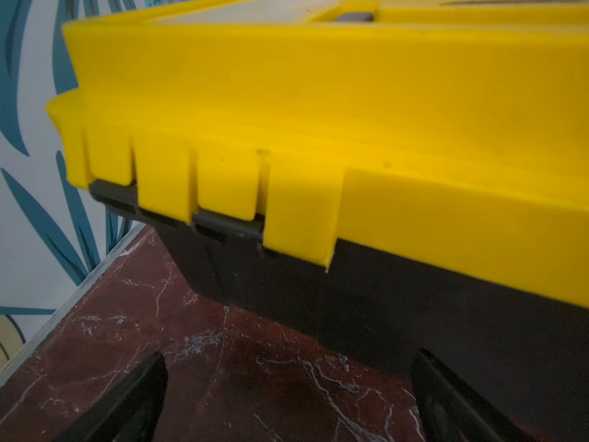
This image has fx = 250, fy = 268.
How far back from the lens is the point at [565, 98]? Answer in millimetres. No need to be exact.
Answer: 50 mm
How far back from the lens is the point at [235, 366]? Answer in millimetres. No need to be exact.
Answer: 176 mm
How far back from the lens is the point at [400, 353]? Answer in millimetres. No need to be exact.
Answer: 138 mm
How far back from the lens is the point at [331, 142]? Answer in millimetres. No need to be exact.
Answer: 67 mm
